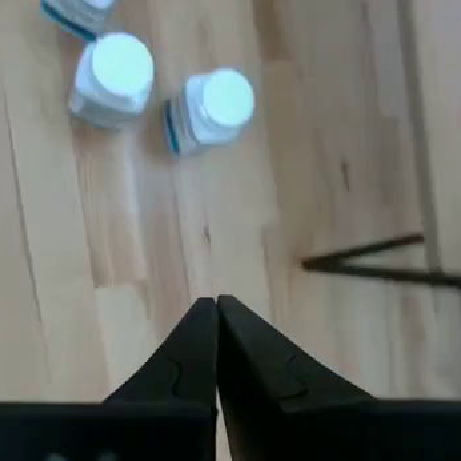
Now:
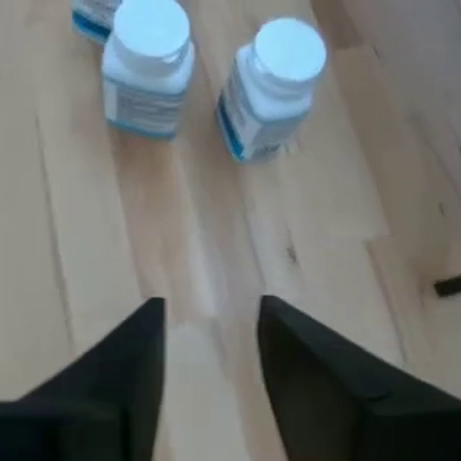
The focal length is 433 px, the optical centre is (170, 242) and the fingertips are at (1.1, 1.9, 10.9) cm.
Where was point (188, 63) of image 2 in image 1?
[147, 93]
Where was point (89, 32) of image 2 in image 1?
[59, 22]
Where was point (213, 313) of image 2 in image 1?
[144, 277]
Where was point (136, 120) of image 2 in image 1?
[95, 118]
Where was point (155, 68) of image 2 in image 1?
[121, 101]
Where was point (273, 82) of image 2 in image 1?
[212, 123]
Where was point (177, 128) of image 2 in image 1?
[128, 124]
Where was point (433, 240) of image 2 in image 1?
[306, 227]
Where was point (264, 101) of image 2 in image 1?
[203, 130]
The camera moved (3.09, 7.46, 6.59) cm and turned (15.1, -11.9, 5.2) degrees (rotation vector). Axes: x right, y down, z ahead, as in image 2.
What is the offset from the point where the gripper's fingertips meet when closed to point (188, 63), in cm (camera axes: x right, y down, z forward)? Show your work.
Match in image 1: (147, 93)
Lens distortion: small
Without the rotation = (147, 93) rotated by (-15.1, 11.9, -5.2) degrees = (229, 211)
Shift in y = 211 − 63 = 148 px
Pixels from centre = 211 − 242 = -31 px
Depth = (focal length × move down − pixels from centre × move ahead) / shift = (433 × 7.46 − (-31) × 6.59) / 148 = (3230.18 − (-204.29)) / 148 = 3434.47 / 148 = 23.2 cm
Right of the camera = (x − centre x) × depth / focal length = (188 − 170) × 23.2 / 433 = 1.0 cm
Down from the camera = (y − centre y) × depth / focal length = (63 − 242) × 23.2 / 433 = -9.6 cm
From the fingertips = (right, down, depth) − fingertips = (1.0, -9.6, 23.2) − (1.1, 1.9, 10.9) = (-0.1, -11.5, 12.3) cm
If I closed now, would that point be between the fingertips? no
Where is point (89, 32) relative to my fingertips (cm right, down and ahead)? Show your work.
Match in image 1: (59, 22)
Lens distortion: small
Without the rotation = (59, 22) rotated by (-15.1, 11.9, -5.2) degrees = (145, 162)
Shift in y = 162 − 32 = 130 px
Pixels from centre = 162 − 242 = -80 px
Depth = (focal length × move down − pixels from centre × move ahead) / shift = (433 × 7.46 − (-80) × 6.59) / 130 = (3230.18 − (-527.2)) / 130 = 3757.38 / 130 = 28.9 cm
Right of the camera = (x − centre x) × depth / focal length = (89 − 170) × 28.9 / 433 = -5.4 cm
Down from the camera = (y − centre y) × depth / focal length = (32 − 242) × 28.9 / 433 = -14.0 cm
From the fingertips = (right, down, depth) − fingertips = (-5.4, -14.0, 28.9) − (1.1, 1.9, 10.9) = (-6.5, -15.9, 18.0) cm
If I closed now, would that point be between the fingertips? no
